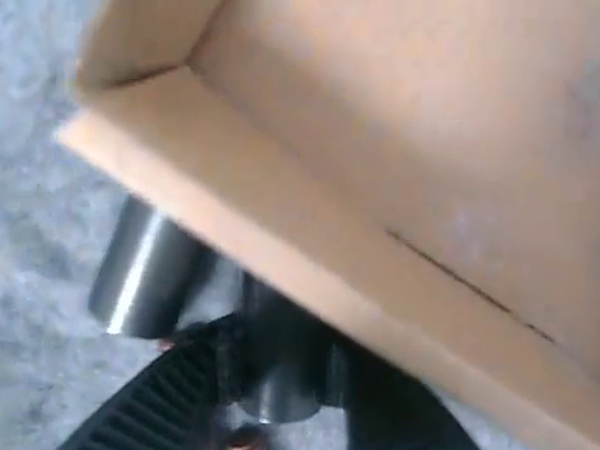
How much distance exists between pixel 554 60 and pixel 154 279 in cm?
8.4

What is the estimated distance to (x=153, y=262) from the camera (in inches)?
4.14

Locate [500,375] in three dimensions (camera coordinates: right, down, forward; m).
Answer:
(0.028, 0.021, 0.078)

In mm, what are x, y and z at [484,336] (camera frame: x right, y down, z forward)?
(30, 18, 90)

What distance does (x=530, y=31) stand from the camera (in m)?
0.104

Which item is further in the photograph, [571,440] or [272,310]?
[272,310]

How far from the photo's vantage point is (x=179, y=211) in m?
0.072

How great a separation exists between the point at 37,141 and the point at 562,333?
0.366ft

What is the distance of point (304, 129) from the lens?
110mm

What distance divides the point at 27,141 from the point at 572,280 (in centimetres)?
11.1

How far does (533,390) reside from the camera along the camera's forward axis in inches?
3.17

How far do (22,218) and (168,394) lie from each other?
50 mm

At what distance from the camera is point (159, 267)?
106 mm

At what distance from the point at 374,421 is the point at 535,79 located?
0.068 meters

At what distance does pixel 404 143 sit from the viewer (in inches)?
4.30

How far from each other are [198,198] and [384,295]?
2.8 cm

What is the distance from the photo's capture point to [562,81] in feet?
0.347

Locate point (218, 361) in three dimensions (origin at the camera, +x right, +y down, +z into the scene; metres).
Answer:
(-0.016, 0.027, 0.113)

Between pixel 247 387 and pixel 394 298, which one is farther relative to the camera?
pixel 247 387

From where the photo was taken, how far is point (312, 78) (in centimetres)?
10.8
